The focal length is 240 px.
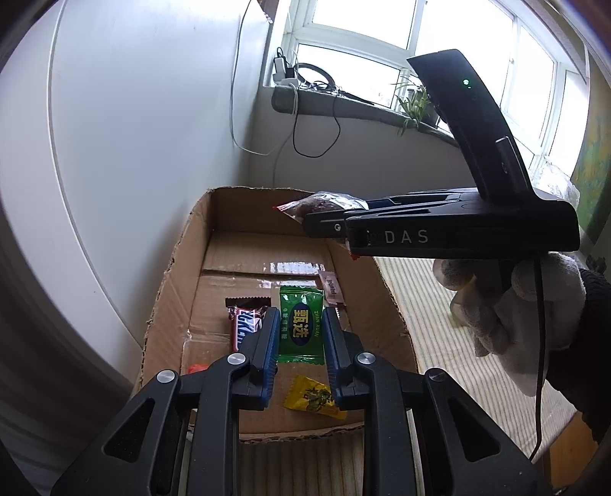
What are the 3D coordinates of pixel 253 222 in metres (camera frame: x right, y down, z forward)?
(-0.061, -0.040, 0.297)

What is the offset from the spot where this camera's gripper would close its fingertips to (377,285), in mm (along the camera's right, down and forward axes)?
(66, -7, 64)

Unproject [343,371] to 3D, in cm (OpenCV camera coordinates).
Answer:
(1.5, 4.1, 7.2)

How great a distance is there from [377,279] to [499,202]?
133 mm

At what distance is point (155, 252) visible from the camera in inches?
7.59

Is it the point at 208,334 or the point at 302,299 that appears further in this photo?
the point at 208,334

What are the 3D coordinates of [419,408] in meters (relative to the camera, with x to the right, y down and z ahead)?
(0.040, 0.053, 0.060)

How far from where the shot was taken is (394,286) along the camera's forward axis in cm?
27.8

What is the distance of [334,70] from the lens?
3.438ft

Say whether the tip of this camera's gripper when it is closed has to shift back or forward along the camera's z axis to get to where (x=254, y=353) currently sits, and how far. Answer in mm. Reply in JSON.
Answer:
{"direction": "back", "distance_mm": 50}

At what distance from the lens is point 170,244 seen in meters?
0.226

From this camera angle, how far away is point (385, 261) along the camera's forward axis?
312mm

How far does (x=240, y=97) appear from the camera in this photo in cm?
38.4

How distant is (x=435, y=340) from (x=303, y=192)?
0.238 m

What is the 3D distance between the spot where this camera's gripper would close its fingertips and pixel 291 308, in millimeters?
16

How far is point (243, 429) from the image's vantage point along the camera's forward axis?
0.128 m

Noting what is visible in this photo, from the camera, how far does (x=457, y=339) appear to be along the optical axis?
0.735 ft

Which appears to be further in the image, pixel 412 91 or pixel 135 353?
pixel 412 91

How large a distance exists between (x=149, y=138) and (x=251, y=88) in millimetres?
423

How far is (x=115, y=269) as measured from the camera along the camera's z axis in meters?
0.129

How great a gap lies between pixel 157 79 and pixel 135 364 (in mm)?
232

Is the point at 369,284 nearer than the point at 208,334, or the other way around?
the point at 208,334

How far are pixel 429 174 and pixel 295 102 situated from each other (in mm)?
482

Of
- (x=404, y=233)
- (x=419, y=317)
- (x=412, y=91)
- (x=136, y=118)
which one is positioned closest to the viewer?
(x=404, y=233)

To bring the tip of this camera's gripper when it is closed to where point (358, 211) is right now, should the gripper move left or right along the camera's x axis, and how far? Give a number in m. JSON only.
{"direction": "right", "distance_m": 0.034}

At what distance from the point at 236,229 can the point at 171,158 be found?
0.129 metres

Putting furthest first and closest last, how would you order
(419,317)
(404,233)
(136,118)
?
1. (419,317)
2. (136,118)
3. (404,233)
